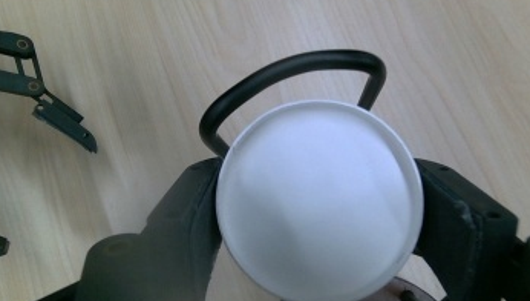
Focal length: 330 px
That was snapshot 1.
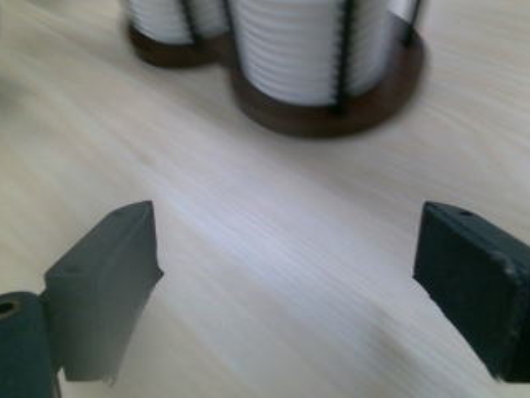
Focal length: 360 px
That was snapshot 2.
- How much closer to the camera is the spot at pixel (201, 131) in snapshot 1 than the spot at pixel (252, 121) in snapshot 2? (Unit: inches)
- 3.3 inches.
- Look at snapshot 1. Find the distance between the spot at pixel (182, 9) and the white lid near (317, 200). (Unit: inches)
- About 8.9 inches.
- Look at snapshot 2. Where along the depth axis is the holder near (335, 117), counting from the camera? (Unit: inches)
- About 6.6 inches.
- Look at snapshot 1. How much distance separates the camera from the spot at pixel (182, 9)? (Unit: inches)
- About 10.2 inches.
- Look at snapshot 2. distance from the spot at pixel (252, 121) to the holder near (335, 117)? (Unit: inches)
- About 1.8 inches.
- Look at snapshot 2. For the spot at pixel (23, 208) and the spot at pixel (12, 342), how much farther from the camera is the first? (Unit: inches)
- About 4.9 inches.
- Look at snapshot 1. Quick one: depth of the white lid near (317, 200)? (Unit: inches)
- About 3.2 inches.
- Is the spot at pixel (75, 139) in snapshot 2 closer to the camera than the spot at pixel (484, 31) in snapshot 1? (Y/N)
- Y.
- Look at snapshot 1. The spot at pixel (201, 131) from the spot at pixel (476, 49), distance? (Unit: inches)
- About 8.7 inches.
